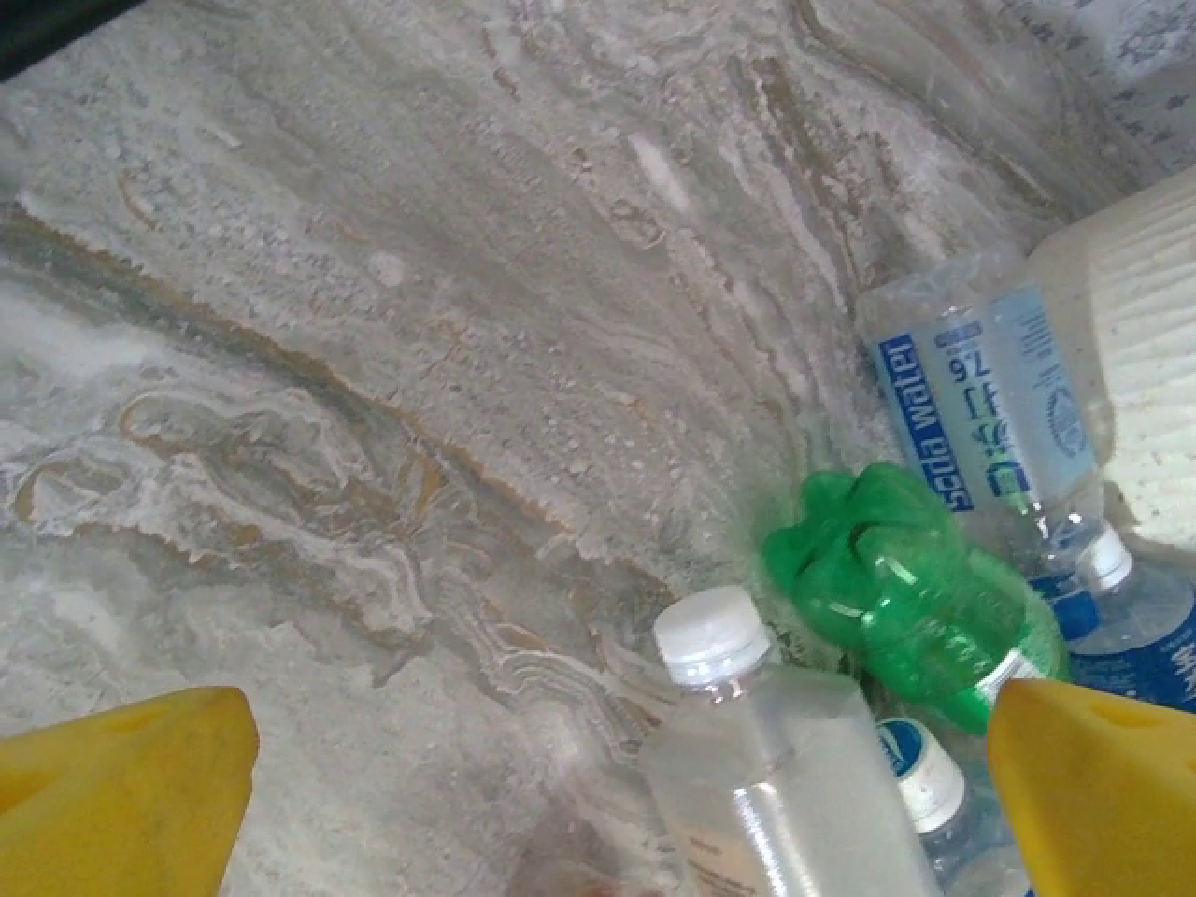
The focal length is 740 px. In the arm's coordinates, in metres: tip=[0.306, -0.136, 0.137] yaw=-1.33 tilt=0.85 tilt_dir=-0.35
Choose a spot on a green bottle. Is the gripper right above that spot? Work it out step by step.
Green bottle: at (907, 589)
Going straight down, the gripper lands at: (373, 670)
Error right in the image ≈ 0.144 m
Error up in the image ≈ 0.022 m
Image right, in the arm's axes = (cos(yaw), sin(yaw)) = (cos(-1.33), sin(-1.33)) = (0.238, -0.971)
Image up, in the arm's axes = (-sin(yaw), cos(yaw)) = (0.971, 0.238)
Move = error right · image right + error up · image up = 0.144 · (0.238, -0.971) + 0.022 · (0.971, 0.238) = (0.056, -0.135) m
Target = tip + move = (0.306, -0.136) + (0.056, -0.135) = (0.362, -0.271) m
Distance to move = √(0.056² + (-0.135)²) = 0.146 m
Lined up (within 0.02 m)? 0.146 ≥ 0.02, so no
